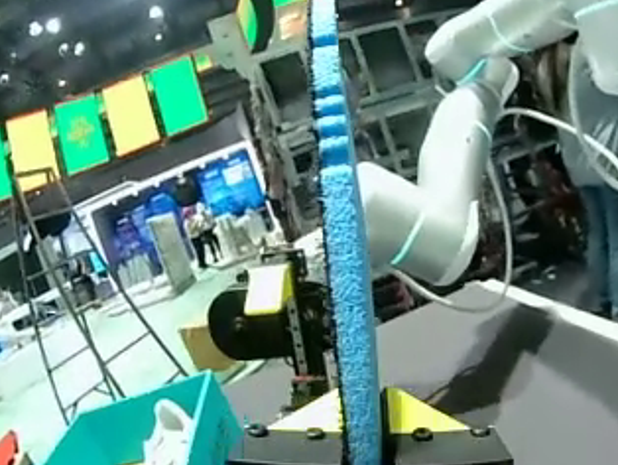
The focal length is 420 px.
The camera is separated from the spot at pixel <134, 38> by 5.52 m.
Seen from the camera, the spot at pixel <134, 377> lies at a depth of 3.49 m.
Comparing the spot at pixel <89, 209> with the spot at pixel <367, 42>, the nearer to the camera is the spot at pixel <367, 42>.
The depth of the spot at pixel <262, 95> is 2.29 m.
From the spot at pixel <262, 95> to the spot at pixel <56, 46> it is 4.72 m.
Between the spot at pixel <56, 46> and the spot at pixel <290, 91>, the one lying at greater depth is the spot at pixel <56, 46>.
